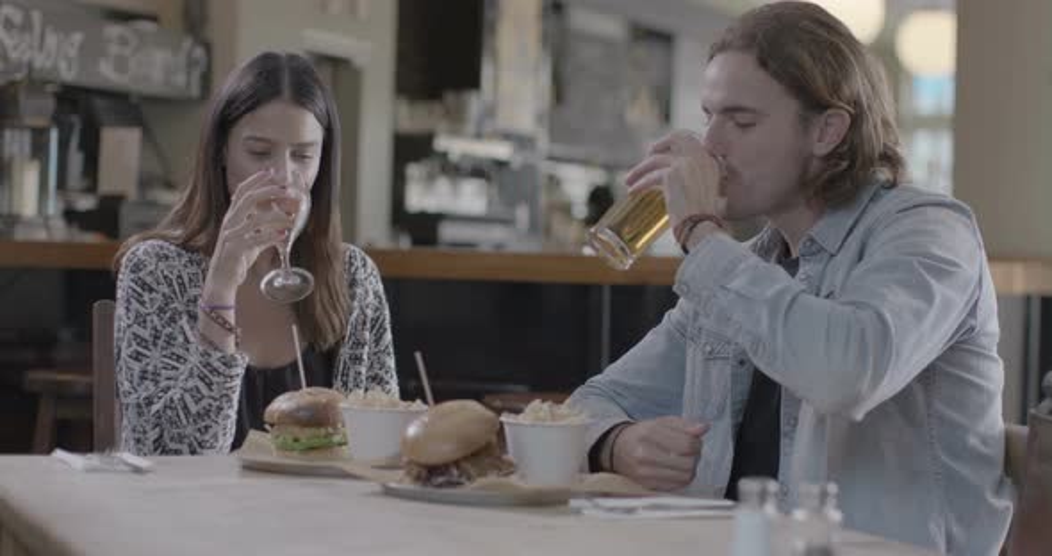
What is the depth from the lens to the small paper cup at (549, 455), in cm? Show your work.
Edges: (506, 447), (585, 447)
Physical size across the view ≈ 8.4 cm
Size in pixels = 585 − 506 = 79 px
Focal length ≈ 1520 px
Depth = focal length × physical size ÷ size in pixels = 1520 × 8.4 ÷ 79 = 161.6 cm
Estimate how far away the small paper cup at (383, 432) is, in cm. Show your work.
Edges: (342, 411), (425, 411)
Physical size across the view ≈ 9.9 cm
Size in pixels = 425 − 342 = 83 px
Depth = focal length × physical size ÷ size in pixels = 1520 × 9.9 ÷ 83 = 181.3 cm
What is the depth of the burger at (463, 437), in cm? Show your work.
Edges: (402, 464), (512, 464)
Physical size across the view ≈ 11.8 cm
Size in pixels = 512 − 402 = 110 px
Depth = focal length × physical size ÷ size in pixels = 1520 × 11.8 ÷ 110 = 163.1 cm
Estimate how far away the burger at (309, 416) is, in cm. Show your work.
Edges: (264, 420), (342, 420)
Physical size across the view ≈ 9.7 cm
Size in pixels = 342 − 264 = 78 px
Depth = focal length × physical size ÷ size in pixels = 1520 × 9.7 ÷ 78 = 189.0 cm
